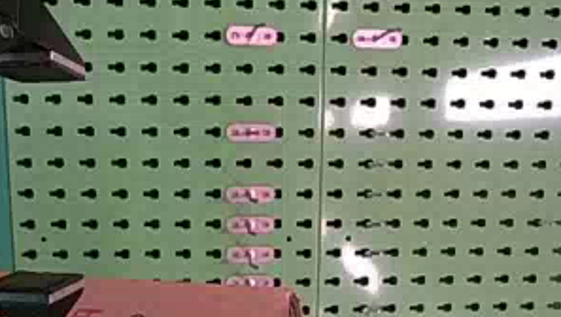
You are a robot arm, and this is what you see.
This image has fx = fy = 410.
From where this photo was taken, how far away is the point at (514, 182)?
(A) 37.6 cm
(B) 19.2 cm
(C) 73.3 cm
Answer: C
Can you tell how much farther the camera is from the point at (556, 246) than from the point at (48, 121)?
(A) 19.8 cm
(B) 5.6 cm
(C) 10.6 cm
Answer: C
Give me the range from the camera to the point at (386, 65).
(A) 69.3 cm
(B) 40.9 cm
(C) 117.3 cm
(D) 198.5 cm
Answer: A
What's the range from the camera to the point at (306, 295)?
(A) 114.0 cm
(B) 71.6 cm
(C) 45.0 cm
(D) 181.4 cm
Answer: B
